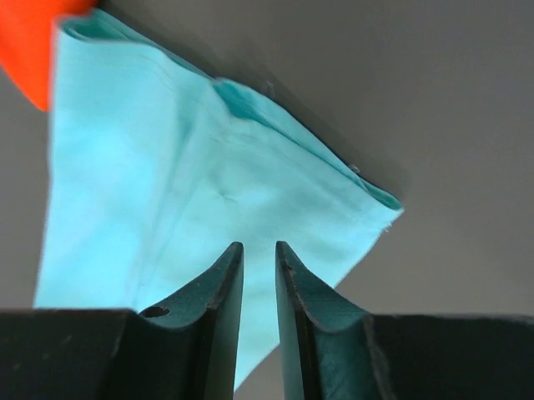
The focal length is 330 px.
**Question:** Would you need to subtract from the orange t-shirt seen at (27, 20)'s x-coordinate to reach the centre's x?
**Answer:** no

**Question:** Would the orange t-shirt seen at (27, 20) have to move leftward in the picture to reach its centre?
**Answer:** no

